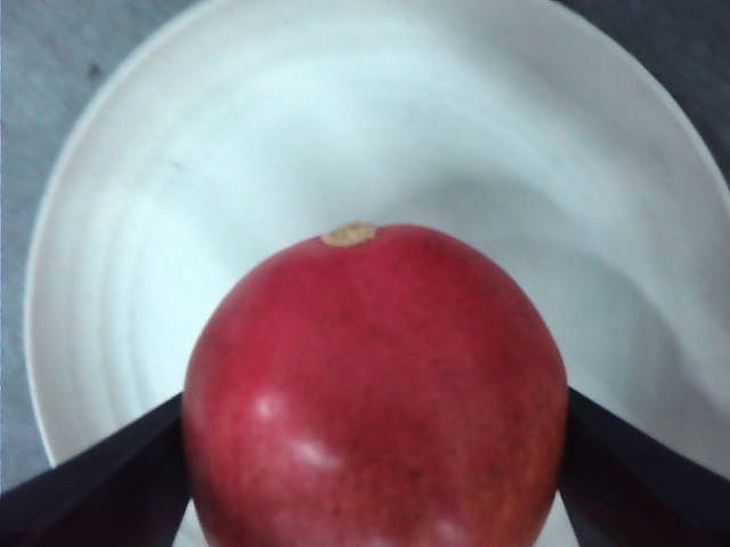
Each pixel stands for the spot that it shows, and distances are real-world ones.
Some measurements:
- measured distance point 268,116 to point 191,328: 7cm.
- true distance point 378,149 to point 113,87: 8cm.
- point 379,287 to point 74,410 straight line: 13cm.
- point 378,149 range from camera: 15cm.
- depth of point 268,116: 16cm.
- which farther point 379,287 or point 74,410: Point 74,410.
